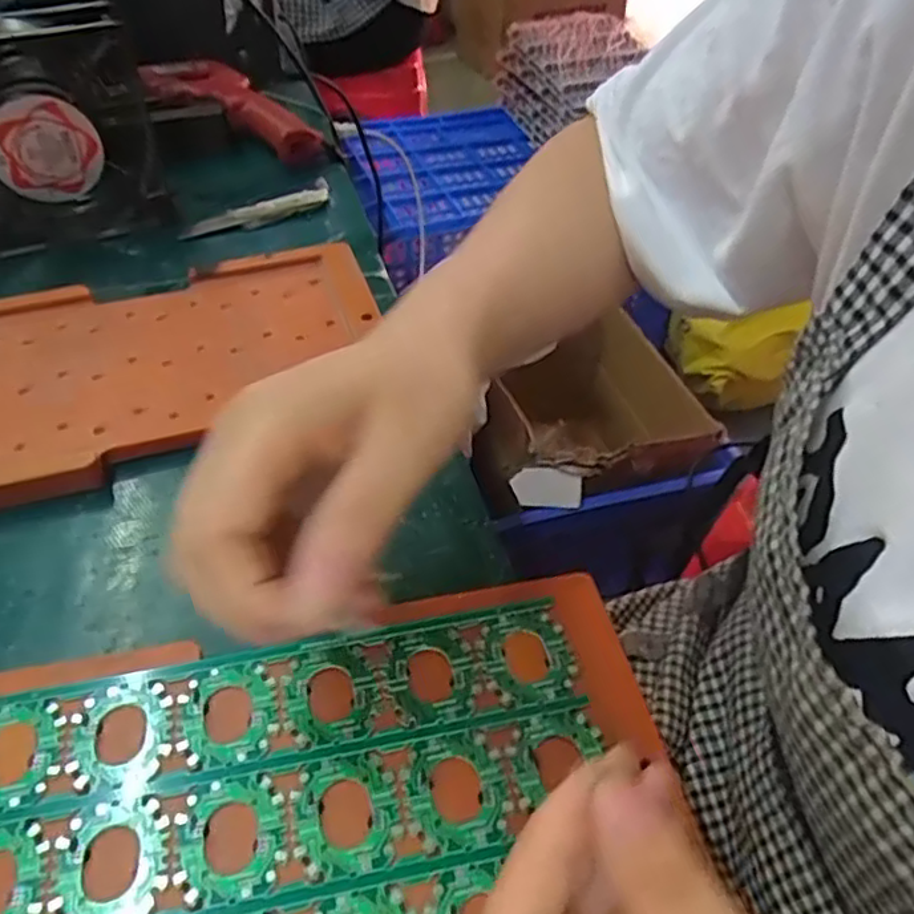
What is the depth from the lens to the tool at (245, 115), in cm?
57.0
